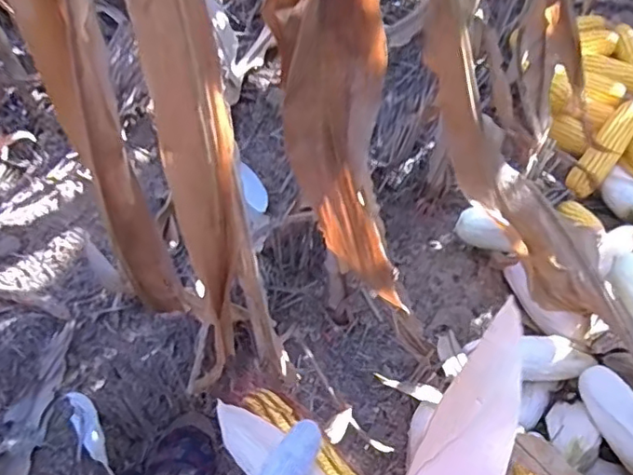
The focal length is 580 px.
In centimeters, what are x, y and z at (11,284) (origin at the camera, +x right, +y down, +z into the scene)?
(-45.7, 7.7, 89.6)

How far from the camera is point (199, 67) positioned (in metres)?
0.347

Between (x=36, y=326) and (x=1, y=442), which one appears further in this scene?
(x=36, y=326)

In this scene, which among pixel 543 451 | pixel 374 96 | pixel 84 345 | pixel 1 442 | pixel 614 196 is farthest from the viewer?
pixel 614 196

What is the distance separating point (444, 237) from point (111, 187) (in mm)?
672

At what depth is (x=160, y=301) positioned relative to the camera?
2.061 feet

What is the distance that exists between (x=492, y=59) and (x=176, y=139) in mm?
613

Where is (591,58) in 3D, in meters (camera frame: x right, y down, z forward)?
(0.549, -0.346, 1.199)

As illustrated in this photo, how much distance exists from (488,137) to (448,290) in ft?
1.186

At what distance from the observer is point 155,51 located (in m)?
0.340

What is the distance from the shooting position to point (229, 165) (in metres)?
0.402

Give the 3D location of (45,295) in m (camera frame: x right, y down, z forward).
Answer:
(-0.405, 0.093, 0.886)

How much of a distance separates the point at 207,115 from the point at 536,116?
736 millimetres

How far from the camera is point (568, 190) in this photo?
3.405 ft

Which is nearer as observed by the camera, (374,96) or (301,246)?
(374,96)

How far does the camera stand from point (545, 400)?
787 mm

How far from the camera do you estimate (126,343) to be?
0.856 metres

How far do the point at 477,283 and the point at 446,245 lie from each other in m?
0.105

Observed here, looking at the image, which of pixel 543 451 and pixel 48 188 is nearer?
pixel 543 451

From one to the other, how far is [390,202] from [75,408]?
613 millimetres

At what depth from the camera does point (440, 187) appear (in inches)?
40.88

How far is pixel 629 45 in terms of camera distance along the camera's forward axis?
4.044 ft

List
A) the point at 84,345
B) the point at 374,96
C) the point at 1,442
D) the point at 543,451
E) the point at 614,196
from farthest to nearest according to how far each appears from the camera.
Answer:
the point at 614,196 → the point at 84,345 → the point at 1,442 → the point at 543,451 → the point at 374,96
